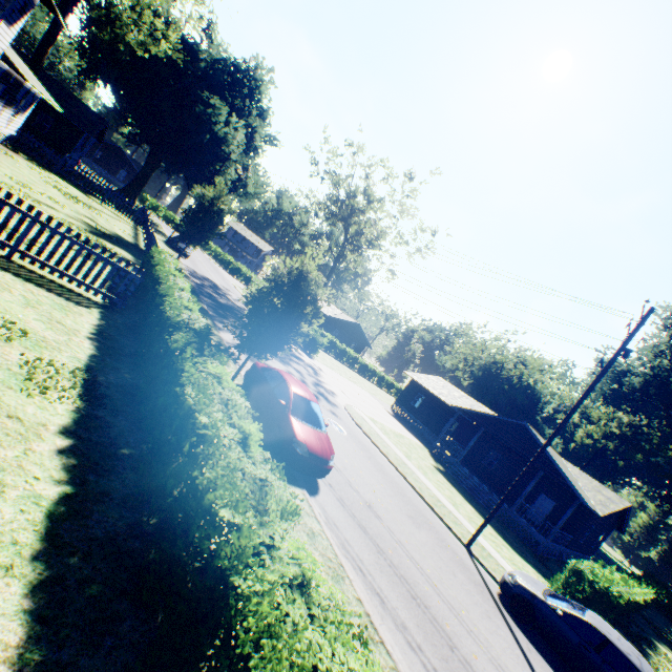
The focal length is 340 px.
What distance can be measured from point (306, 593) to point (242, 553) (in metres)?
0.82

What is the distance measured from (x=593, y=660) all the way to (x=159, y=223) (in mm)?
62599

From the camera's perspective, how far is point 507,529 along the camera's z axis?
22.3m

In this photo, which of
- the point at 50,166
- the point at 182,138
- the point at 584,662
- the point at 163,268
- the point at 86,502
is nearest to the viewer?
the point at 86,502

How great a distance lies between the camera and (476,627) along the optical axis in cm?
853

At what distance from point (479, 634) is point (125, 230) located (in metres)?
31.5

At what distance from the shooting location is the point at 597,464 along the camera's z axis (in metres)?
61.2

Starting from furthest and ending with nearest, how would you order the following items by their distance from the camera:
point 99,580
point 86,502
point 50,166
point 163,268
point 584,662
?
point 50,166 > point 163,268 > point 584,662 > point 86,502 > point 99,580

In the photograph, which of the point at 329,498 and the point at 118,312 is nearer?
the point at 329,498

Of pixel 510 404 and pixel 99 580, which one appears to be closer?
pixel 99 580

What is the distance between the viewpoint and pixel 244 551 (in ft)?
10.8

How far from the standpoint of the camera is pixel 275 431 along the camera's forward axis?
962 cm

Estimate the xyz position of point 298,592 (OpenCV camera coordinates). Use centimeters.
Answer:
(-37, 257, 336)

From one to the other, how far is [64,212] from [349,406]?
2008cm

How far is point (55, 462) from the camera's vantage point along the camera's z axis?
483cm

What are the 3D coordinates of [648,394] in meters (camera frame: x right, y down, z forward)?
(37.33, 6.96, 40.16)

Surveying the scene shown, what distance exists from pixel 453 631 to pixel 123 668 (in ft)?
24.1

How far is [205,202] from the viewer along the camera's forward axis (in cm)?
2547

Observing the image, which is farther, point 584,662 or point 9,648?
point 584,662

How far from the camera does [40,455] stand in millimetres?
4777

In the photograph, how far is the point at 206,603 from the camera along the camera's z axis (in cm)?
333

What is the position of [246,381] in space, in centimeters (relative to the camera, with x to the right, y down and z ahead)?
(-321, 163, 1202)

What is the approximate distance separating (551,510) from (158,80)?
56.0 m
